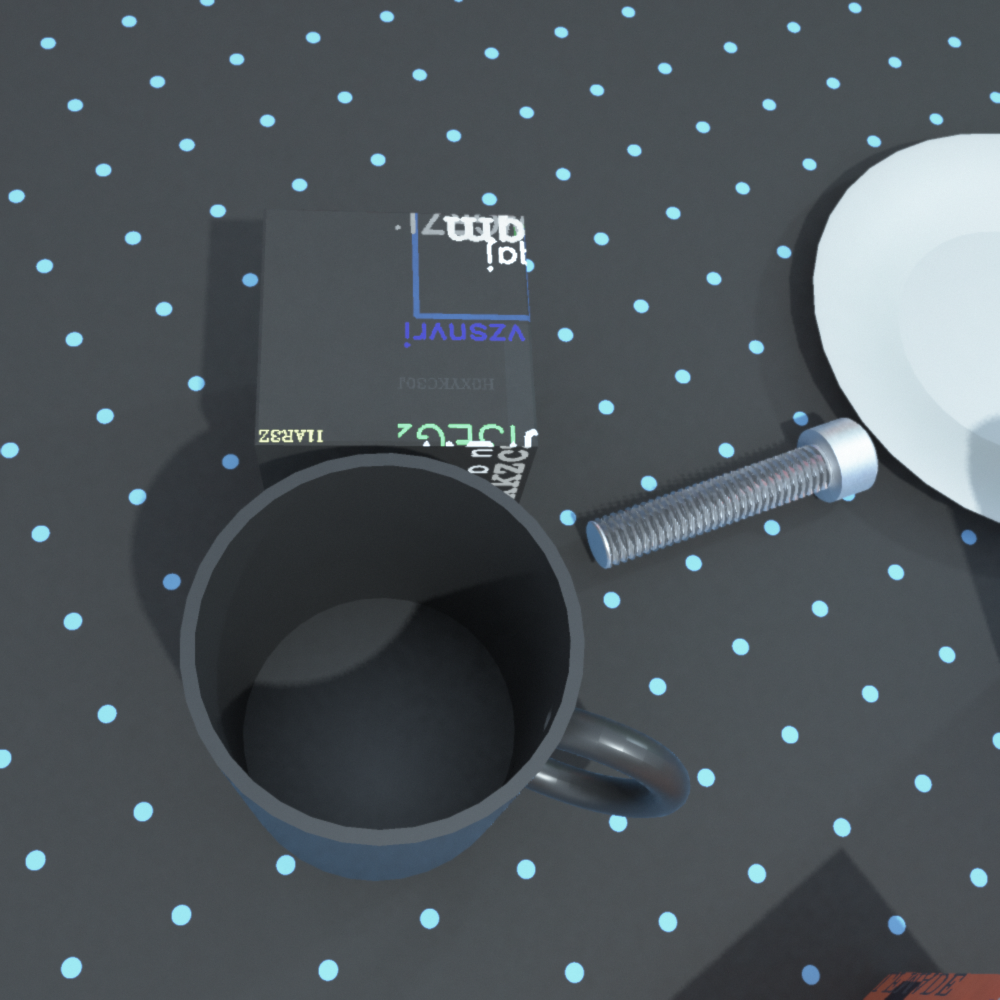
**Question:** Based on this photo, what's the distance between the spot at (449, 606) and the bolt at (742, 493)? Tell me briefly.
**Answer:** I'd say 9.8 centimetres.

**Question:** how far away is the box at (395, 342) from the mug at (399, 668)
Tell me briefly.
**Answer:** Around 10.6 centimetres, point to point.

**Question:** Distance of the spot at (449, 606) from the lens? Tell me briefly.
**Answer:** 33.6 centimetres.

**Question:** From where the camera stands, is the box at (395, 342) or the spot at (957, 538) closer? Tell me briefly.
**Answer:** Pretty sure it's the box at (395, 342).

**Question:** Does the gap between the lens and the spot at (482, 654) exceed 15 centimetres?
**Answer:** yes

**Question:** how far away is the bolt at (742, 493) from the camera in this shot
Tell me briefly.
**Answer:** The bolt at (742, 493) sits about 35.5 centimetres away.

